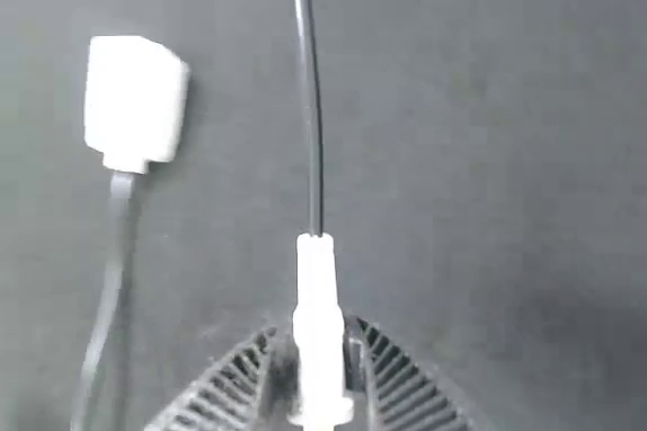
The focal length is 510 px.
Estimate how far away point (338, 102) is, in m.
0.22
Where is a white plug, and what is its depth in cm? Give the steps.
Position in the image: (136, 87)
Endpoints: (128, 172), (141, 37)
Size in pixels = sqrt((141 - 128)^2 + (172 - 37)^2) = 136 px
Real size ≈ 5.8 cm
Depth = focal length * real size / size in pixels = 510 * 5.8 / 136 = 21.8 cm
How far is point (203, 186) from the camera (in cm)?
23.4
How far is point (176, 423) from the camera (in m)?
0.09
